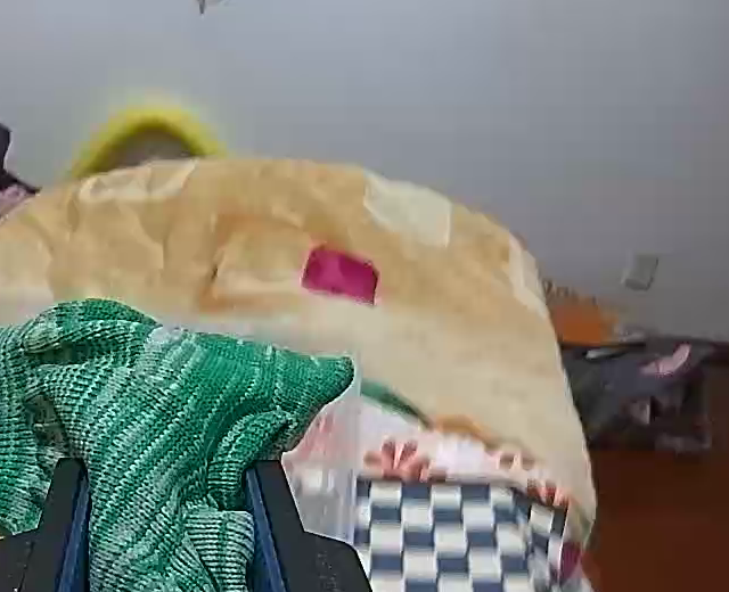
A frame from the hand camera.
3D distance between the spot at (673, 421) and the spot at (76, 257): 1.33 m
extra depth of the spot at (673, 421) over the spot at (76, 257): 0.73 m
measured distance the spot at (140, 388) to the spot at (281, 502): 0.03 m
